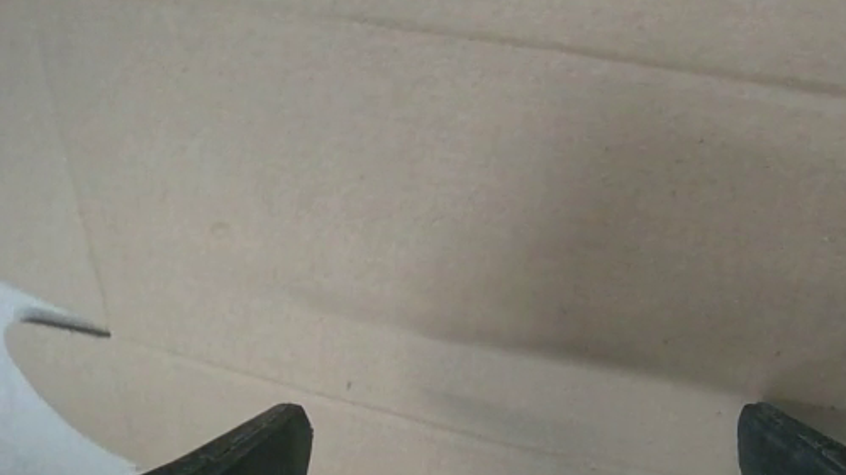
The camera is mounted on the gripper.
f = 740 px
* **gripper approach distance the plain brown cardboard paper box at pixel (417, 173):** 4.3 cm
